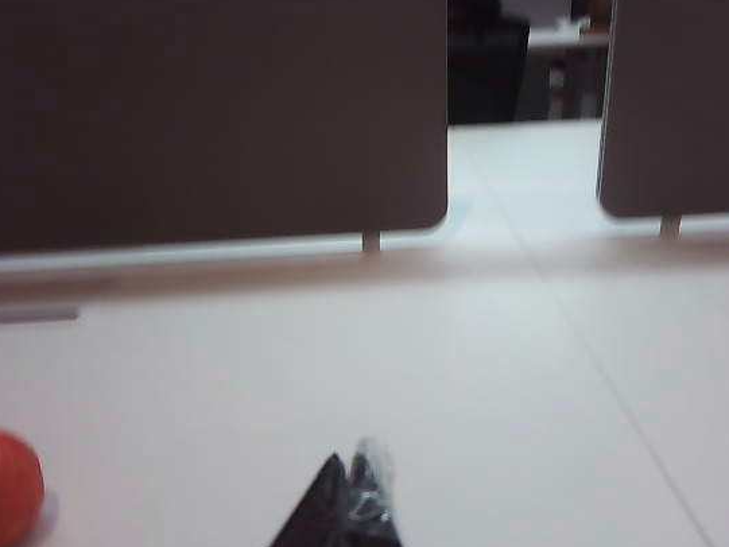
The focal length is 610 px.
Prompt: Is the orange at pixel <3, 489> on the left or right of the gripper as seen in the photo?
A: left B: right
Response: A

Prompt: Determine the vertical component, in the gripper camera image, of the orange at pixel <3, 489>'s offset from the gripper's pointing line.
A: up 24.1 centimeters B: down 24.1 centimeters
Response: B

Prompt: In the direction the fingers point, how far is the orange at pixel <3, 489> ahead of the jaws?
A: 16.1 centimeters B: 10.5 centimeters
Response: A

